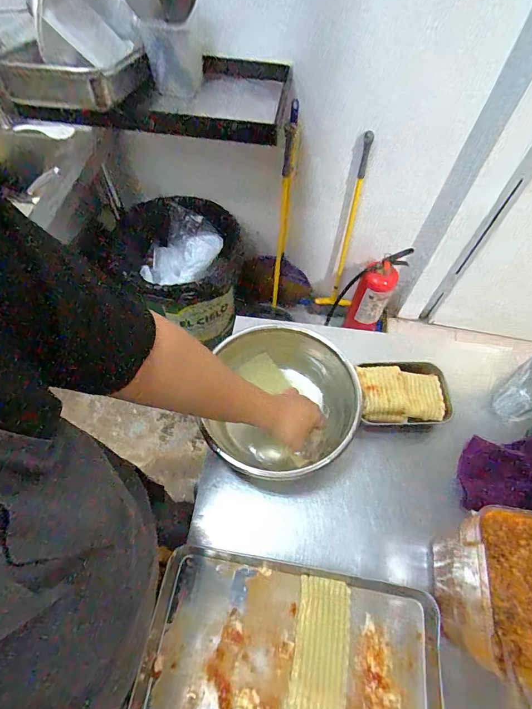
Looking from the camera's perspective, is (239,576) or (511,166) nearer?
(239,576)

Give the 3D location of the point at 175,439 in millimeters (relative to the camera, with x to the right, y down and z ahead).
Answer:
(-355, 333, 1396)

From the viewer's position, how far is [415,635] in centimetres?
50.4

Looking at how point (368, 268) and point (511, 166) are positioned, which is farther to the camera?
point (368, 268)

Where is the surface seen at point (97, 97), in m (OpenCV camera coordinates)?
(-0.354, -0.536, 0.777)

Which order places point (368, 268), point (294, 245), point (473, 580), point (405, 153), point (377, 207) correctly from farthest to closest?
point (294, 245)
point (368, 268)
point (377, 207)
point (405, 153)
point (473, 580)

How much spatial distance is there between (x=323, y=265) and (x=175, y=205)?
0.630 metres

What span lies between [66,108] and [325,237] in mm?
928

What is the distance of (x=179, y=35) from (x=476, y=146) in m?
0.845

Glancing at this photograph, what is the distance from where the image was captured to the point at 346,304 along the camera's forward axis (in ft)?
5.189

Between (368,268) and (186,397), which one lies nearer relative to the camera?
(186,397)

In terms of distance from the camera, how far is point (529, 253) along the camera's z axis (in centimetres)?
126.0

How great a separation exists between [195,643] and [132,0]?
1.222 meters

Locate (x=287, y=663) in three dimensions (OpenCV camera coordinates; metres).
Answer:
(0.029, 0.432, 0.489)

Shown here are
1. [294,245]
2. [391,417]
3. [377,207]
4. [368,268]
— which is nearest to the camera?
[391,417]

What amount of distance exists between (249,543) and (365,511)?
20.3 centimetres

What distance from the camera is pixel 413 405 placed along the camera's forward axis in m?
0.636

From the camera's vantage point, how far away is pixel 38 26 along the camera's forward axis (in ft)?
2.716

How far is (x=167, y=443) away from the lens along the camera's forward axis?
1384 millimetres

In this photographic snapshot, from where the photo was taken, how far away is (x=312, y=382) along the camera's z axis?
66.9cm

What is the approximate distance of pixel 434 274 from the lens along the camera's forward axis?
1.441 m

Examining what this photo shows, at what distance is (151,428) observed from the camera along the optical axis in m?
1.413
